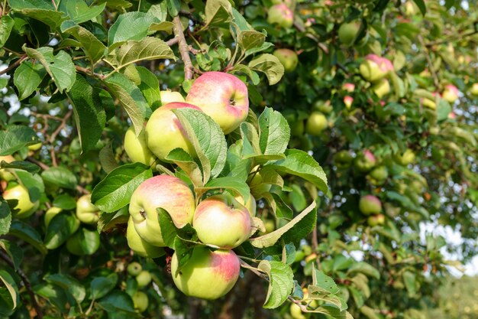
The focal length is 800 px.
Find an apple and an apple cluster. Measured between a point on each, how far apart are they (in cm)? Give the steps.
Apple: pixel (162, 199), depth ≈ 79.1 cm
Apple cluster: pixel (181, 199), depth ≈ 80.3 cm
Difference in the image plane ≈ 1.8 cm
Depth difference = 80.3 - 79.1 = 1.2 cm
Distance = √(difference in the image plane² + depth difference²) = √(1.8² + 1.2²) = 2.2 cm
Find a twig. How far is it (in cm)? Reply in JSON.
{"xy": [183, 48], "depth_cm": 97.4}
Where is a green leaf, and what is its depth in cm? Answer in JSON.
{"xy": [87, 112], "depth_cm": 90.1}
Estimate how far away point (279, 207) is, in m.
0.928
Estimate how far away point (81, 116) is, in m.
0.891
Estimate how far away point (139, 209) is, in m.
0.822
